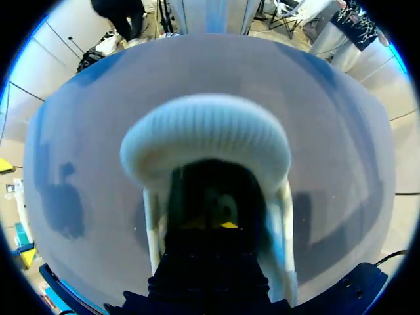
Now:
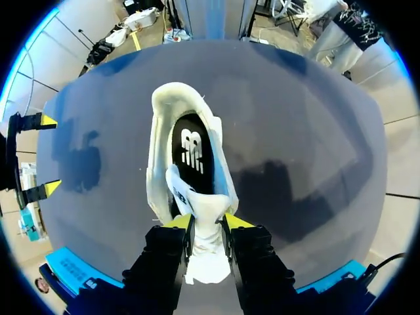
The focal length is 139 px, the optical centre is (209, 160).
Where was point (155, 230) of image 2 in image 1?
on the gripper
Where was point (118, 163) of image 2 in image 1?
[103, 215]
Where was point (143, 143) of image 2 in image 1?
[133, 191]
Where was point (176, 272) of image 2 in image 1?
on the gripper
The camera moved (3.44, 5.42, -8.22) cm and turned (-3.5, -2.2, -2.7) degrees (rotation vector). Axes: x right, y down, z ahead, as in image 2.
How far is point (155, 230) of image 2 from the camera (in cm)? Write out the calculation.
In image 1: it moves with the camera, so can't triangulate
Depth ≈ 8.1 cm
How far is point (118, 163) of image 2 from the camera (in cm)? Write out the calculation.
In image 1: (103, 215)
Lens distortion: too large to triangulate
Depth ≈ 22.8 cm
